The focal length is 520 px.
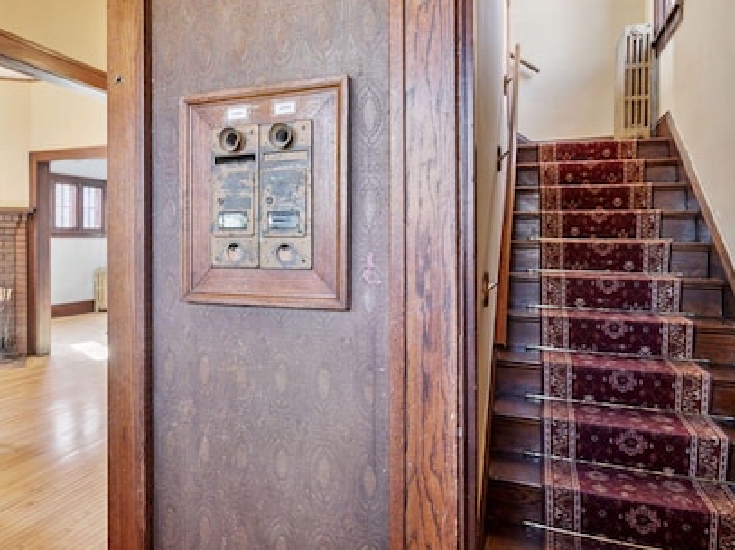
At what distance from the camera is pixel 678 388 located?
2452 mm

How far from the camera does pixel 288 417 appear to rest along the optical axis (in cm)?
98

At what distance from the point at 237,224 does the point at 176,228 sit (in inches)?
6.0

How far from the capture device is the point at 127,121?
3.39ft

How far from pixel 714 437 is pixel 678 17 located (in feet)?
9.40

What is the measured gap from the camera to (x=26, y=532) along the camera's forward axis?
7.31 ft

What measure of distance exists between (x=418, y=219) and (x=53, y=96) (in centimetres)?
598

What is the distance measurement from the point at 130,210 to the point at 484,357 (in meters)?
1.31

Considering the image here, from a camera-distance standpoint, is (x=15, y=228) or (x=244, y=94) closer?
(x=244, y=94)

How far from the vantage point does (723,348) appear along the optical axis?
2.63 m

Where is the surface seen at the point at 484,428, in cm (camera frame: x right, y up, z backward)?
(42, -56, -202)

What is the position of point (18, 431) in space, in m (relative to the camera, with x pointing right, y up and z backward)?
(-2.32, -1.04, -3.27)

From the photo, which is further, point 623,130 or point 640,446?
point 623,130

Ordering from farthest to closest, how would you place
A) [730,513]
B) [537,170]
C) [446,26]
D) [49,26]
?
[537,170] > [49,26] > [730,513] > [446,26]

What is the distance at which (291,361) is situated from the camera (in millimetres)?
971

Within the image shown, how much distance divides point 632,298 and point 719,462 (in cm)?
92

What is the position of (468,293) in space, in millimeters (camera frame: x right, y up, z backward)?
(161, -27, -879)

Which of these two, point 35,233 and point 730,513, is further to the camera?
point 35,233

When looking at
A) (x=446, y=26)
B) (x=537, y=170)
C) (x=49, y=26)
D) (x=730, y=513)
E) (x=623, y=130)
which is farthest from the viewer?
(x=623, y=130)

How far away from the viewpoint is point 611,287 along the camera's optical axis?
9.59 ft

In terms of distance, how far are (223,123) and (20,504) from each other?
251cm

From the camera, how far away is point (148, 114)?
103 centimetres

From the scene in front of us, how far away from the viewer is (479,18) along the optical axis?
1399mm
